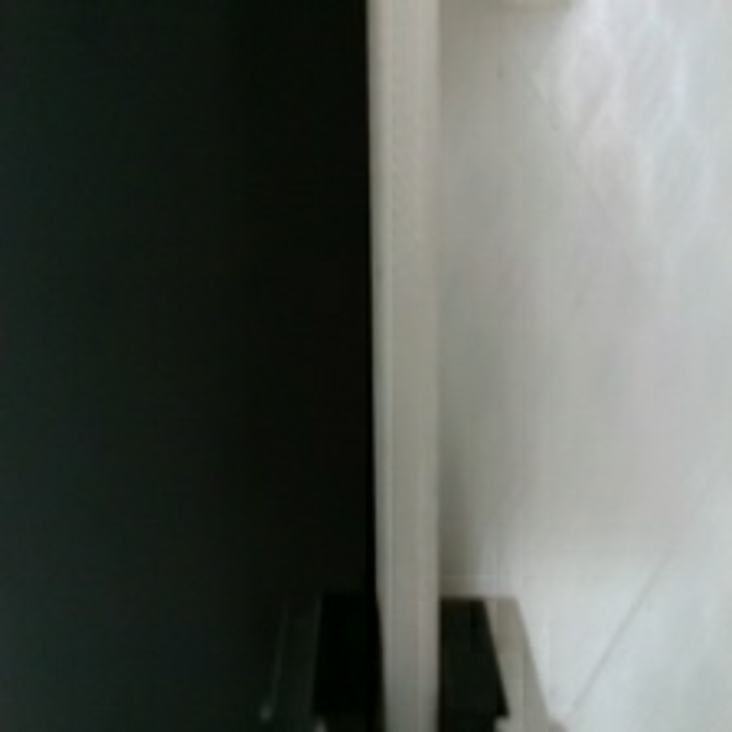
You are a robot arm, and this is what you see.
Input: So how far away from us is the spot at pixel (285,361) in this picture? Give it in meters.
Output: 0.101 meters or so.
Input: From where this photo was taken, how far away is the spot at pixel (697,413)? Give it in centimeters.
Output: It's about 8.0 centimeters away.
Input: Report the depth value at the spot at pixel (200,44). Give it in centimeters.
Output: Around 9.5 centimeters.
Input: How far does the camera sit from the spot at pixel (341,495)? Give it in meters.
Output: Roughly 0.103 meters from the viewpoint.
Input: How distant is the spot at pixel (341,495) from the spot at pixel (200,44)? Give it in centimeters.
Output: Somewhere around 5.5 centimeters.
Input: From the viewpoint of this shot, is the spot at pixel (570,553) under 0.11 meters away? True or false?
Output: True.
